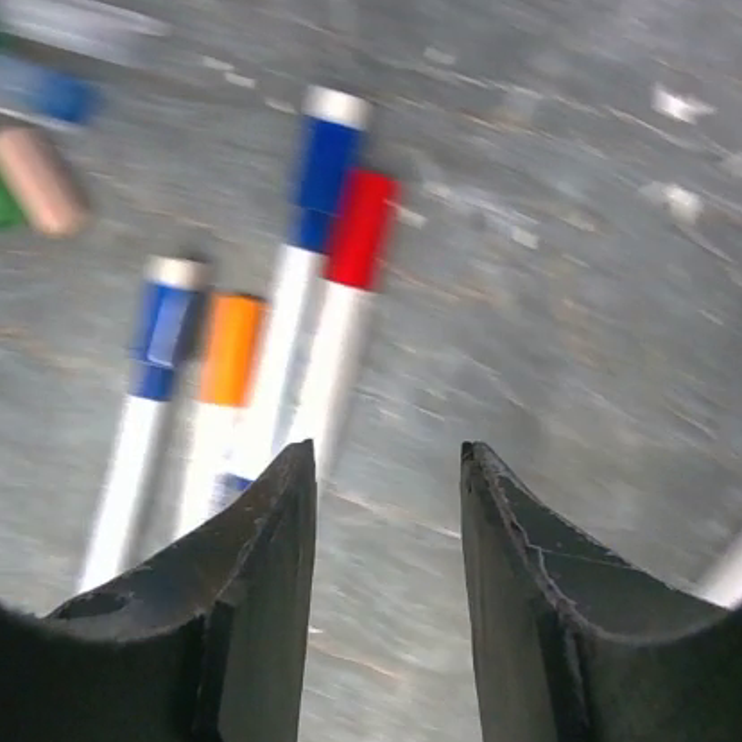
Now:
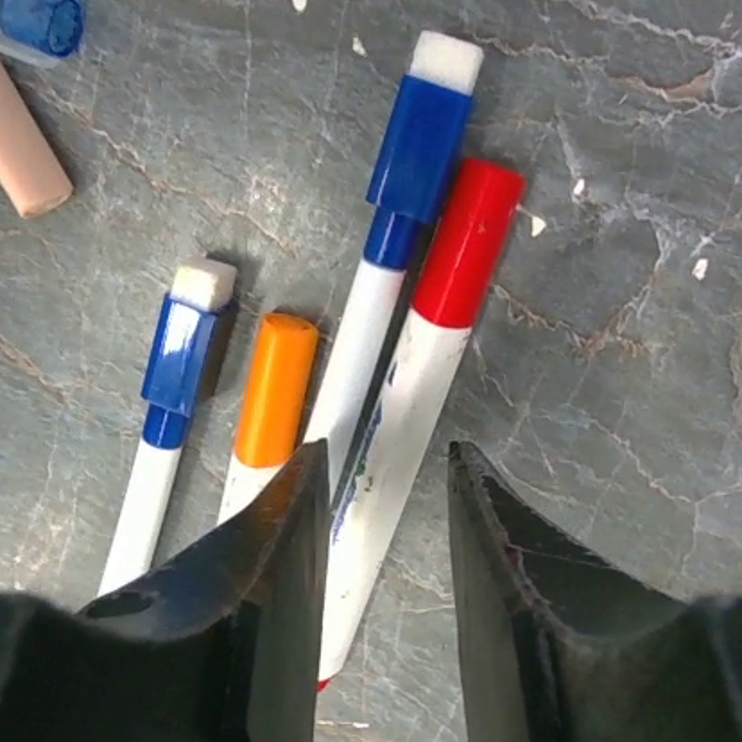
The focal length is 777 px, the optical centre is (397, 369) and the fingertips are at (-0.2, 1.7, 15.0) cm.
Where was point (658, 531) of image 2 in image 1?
[522, 437]
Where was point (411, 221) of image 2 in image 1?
[320, 215]
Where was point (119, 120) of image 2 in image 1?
[117, 167]
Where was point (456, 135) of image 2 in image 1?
[348, 157]
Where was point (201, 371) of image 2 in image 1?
[176, 336]
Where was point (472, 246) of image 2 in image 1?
[366, 232]
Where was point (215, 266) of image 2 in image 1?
[185, 261]
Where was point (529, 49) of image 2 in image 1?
[392, 99]
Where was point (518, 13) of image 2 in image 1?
[383, 77]
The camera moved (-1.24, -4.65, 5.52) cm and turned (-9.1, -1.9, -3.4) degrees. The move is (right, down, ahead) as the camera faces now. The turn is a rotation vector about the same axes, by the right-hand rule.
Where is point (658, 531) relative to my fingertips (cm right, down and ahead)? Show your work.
In image 1: (522, 437)
Lens distortion: small
Without the rotation = (522, 437) rotated by (9.1, 1.9, 3.4) degrees = (548, 322)
Disparity in y = 322 − 531 = -209 px
Pixels from centre = 322 − 369 = -47 px
Depth = (focal length × move down − pixels from centre × move ahead) / disparity = (777 × (-4.65) − (-47) × 5.52) / (-209) = (-3613.05 − (-259.44)) / (-209) = -3353.61 / (-209) = 16.0 cm
Right of the camera = (x − centre x) × depth / focal length = (658 − 397) × 16.0 / 777 = 5.4 cm
Down from the camera = (y − centre y) × depth / focal length = (531 − 369) × 16.0 / 777 = 3.3 cm
Offset = (right, down, depth) − fingertips = (5.4, 3.3, 16.0) − (-0.2, 1.7, 15.0) = (5.6, 1.6, 1.0) cm
Between the fingers? no
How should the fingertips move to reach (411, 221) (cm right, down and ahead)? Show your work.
In image 1: (320, 215)
Lens distortion: small
Without the rotation = (320, 215) rotated by (9.1, 1.9, 3.4) degrees = (356, 78)
Disparity in y = 78 − 221 = -143 px
Pixels from centre = 78 − 369 = -291 px
Depth = (focal length × move down − pixels from centre × move ahead) / disparity = (777 × (-4.65) − (-291) × 5.52) / (-143) = (-3613.05 − (-1606.32)) / (-143) = -2006.73 / (-143) = 14.0 cm
Right of the camera = (x − centre x) × depth / focal length = (411 − 397) × 14.0 / 777 = 0.3 cm
Down from the camera = (y − centre y) × depth / focal length = (221 − 369) × 14.0 / 777 = -2.7 cm
Offset = (right, down, depth) − fingertips = (0.3, -2.7, 14.0) − (-0.2, 1.7, 15.0) = (0.5, -4.4, -1.0) cm
Between the fingers? no
